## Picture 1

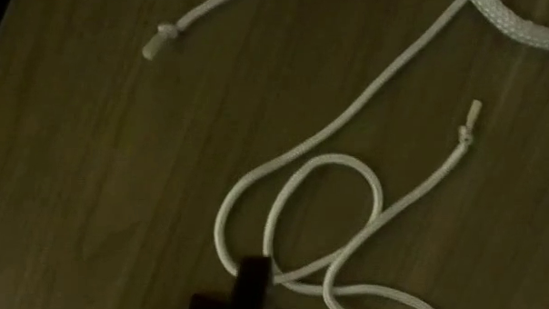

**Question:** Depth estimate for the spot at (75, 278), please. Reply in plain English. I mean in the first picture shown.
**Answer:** The spot at (75, 278) sits about 417 mm away.

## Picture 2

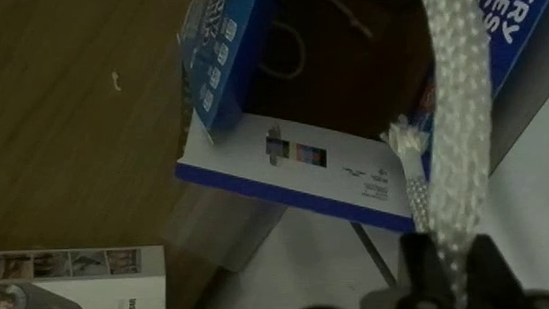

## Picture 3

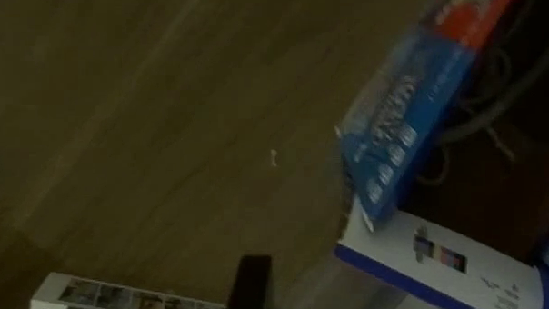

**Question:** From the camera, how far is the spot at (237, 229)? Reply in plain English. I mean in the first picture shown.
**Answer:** 417 mm from the camera.

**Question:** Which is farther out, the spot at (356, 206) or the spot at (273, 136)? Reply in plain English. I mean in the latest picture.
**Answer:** Probably the spot at (273, 136).

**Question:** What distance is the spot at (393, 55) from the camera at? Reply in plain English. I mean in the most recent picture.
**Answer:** I'd say 589 mm.

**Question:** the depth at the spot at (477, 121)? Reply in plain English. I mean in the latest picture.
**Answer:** Somewhere near 621 mm.

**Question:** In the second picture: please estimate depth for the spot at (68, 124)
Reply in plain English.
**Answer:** Estimated at 600 mm.

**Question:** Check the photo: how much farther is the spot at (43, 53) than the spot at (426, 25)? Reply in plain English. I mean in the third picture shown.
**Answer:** 100 mm.

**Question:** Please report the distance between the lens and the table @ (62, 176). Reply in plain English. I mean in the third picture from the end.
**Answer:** Close to 413 mm.

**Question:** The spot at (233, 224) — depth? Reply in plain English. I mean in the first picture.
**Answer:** 417 mm or so.

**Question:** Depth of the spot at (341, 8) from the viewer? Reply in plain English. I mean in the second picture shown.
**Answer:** That's 592 mm.

